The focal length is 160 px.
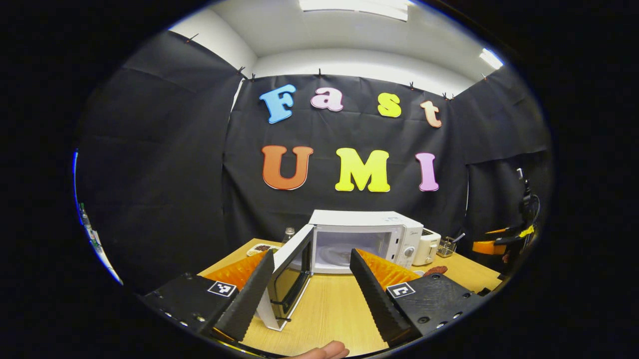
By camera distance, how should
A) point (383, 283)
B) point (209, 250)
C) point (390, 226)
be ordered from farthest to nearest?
point (209, 250)
point (390, 226)
point (383, 283)

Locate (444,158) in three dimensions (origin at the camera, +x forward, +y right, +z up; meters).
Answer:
(0.845, 0.878, 0.186)

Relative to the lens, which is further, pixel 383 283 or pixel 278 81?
pixel 278 81

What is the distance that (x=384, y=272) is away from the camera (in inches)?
3.70

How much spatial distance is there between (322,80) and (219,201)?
1169 mm

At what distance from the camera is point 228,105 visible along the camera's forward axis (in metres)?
0.813

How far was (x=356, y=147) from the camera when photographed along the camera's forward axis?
0.931 meters

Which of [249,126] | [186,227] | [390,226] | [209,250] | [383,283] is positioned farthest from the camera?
[249,126]

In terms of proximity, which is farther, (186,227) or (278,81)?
(278,81)

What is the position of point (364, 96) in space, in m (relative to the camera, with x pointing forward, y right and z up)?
(0.945, 0.327, 0.680)

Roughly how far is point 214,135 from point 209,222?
56.2 cm

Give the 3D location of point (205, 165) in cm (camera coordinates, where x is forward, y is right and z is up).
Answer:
(71.3, -61.4, 10.3)

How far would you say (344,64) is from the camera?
99.6cm

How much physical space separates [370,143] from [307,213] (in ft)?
2.015

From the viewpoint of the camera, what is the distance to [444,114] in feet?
2.851

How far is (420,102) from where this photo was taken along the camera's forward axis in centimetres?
91.4

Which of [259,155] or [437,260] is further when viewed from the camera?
[259,155]

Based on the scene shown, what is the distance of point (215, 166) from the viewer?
2.542ft

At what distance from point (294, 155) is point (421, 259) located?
889 mm

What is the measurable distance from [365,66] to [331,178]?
3.834 feet

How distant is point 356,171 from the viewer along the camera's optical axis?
91.2 centimetres

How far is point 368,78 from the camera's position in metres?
0.979

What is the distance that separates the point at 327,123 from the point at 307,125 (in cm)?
12.4
